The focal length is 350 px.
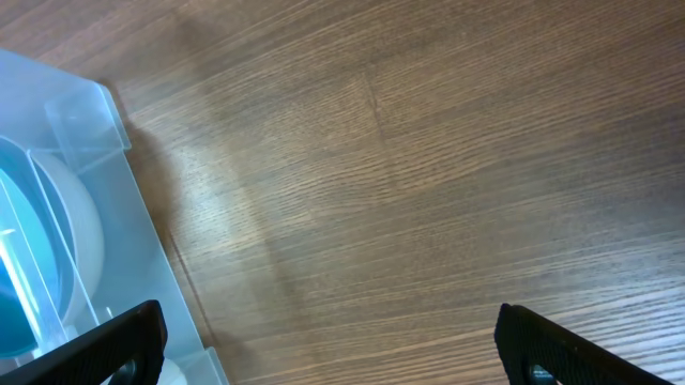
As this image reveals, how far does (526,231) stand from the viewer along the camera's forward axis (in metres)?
0.256

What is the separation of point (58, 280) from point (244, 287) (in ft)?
0.450

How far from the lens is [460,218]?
26.6 cm

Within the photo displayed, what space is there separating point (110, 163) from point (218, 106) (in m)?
0.107

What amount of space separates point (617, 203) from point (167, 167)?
1.190 feet

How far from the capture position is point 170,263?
1.074 feet

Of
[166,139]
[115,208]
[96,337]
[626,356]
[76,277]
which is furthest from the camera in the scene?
[166,139]

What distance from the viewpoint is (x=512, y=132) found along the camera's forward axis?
25.2cm

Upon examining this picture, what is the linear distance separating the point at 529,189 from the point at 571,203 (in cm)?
3.0

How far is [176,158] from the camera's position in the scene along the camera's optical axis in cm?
31.5

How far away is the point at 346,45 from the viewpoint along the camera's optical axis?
0.273 m

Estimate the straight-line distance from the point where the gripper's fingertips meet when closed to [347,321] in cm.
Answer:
21.3

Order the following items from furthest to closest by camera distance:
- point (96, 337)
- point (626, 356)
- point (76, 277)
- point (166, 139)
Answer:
1. point (166, 139)
2. point (626, 356)
3. point (76, 277)
4. point (96, 337)

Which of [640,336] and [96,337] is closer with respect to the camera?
[96,337]

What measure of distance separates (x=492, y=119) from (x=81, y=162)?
315 millimetres

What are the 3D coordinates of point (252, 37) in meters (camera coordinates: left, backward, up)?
(0.073, -0.289, 0.128)

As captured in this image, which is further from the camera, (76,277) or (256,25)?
(256,25)

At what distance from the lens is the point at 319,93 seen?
28.1 centimetres

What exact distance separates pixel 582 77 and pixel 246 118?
0.256 m

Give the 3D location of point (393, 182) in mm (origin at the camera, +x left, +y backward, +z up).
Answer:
(-43, -275, 7)

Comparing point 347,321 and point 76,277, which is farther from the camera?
point 347,321

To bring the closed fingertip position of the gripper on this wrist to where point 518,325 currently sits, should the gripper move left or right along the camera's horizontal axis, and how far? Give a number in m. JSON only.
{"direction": "right", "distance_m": 0.044}

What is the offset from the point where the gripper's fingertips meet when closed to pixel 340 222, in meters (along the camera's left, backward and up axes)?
(-0.001, -0.192, 0.009)

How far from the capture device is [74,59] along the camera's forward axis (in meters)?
0.329

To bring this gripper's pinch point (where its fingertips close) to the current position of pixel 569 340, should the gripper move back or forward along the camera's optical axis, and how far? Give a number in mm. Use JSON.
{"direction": "back", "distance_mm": 25}

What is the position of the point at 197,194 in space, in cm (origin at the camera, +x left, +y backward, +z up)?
(12.9, -31.4, -0.2)

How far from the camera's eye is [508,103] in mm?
251
